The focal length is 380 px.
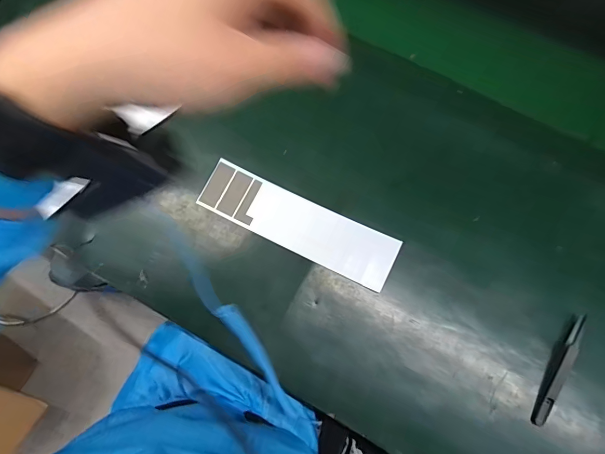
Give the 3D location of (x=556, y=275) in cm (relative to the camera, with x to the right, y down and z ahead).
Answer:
(26.0, 5.0, 39.0)

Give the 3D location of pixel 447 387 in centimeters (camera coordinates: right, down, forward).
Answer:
(13.9, 15.4, 36.5)

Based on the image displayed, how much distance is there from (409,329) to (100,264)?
1.064 feet

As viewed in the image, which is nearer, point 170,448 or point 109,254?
point 170,448

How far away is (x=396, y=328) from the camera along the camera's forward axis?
379 millimetres

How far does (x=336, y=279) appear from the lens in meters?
0.392

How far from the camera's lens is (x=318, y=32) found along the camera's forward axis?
0.205 m

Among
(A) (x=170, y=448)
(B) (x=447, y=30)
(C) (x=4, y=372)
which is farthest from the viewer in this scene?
(C) (x=4, y=372)

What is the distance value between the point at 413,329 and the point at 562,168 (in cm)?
24.3

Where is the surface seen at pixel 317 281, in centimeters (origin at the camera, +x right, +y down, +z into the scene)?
(1.5, 5.6, 39.4)

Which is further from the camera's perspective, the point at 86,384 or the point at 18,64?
the point at 86,384

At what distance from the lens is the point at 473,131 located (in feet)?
1.383

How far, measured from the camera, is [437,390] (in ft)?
1.196

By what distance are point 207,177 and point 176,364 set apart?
0.215m

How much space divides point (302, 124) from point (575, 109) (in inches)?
14.39

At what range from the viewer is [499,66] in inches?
22.89

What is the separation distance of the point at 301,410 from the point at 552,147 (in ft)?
1.347

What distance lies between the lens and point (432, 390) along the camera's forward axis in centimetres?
36.4

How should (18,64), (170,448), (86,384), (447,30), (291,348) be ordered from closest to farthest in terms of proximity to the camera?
1. (18,64)
2. (170,448)
3. (291,348)
4. (447,30)
5. (86,384)

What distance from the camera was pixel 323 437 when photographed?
415 millimetres

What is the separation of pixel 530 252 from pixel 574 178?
0.099 metres

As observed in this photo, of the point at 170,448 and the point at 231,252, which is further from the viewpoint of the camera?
the point at 231,252

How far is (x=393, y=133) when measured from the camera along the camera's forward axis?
41.6 cm
